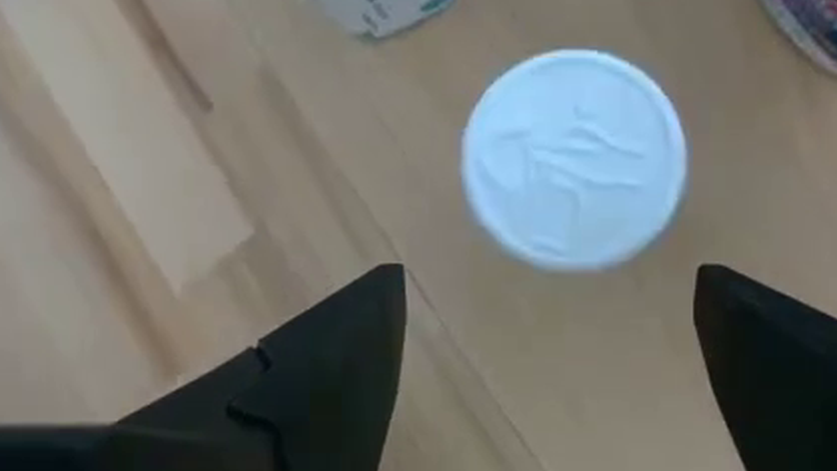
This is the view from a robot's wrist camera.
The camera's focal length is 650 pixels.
Operator: Please tell me the depth of the white-capped bottle seen at (574,158) as seen from the camera.
Robot: 110 mm
Operator: From this photo, how wide is the white-capped bottle seen at (574,158)?
Robot: 38 mm
